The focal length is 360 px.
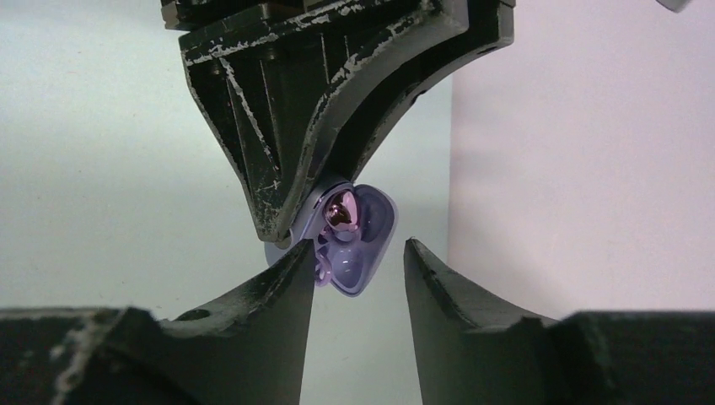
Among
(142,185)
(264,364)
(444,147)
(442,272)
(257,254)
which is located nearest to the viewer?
(264,364)

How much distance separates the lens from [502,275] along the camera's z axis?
0.607 metres

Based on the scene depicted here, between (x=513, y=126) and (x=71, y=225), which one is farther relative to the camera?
(x=513, y=126)

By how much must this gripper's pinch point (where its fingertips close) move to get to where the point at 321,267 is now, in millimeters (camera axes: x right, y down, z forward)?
(-18, 13, 24)

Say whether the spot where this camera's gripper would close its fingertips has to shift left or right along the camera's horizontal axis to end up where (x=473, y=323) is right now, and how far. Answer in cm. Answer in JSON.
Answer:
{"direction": "right", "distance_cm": 2.1}

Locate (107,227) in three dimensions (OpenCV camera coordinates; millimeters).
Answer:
(-235, 22, 334)

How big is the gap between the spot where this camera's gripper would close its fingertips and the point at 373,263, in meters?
0.031

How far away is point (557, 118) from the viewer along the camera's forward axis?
0.554m

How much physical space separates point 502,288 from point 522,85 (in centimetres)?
34.0

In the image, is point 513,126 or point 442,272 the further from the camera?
point 513,126

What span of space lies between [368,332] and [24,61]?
49.6cm

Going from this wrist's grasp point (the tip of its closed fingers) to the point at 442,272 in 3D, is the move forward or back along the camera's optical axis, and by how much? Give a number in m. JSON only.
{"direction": "back", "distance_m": 0.045}

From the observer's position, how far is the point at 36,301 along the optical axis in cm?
30.2

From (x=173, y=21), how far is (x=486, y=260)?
605 millimetres

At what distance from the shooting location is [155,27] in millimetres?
359

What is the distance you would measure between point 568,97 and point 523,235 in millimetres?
223

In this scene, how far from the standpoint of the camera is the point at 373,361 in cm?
55.5

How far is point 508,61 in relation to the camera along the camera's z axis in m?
0.615

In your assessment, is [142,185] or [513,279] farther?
[513,279]

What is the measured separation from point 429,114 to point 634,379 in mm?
645

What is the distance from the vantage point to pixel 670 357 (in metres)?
0.032

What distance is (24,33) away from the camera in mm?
297

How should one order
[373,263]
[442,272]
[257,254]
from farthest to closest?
1. [257,254]
2. [373,263]
3. [442,272]

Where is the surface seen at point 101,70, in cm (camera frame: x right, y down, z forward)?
(-23.8, -12.3, 33.0)

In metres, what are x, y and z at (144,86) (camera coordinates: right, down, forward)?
(-0.212, -0.116, 0.353)

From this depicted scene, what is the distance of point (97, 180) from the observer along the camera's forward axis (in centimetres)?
32.9

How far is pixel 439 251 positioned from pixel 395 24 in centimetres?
60.3
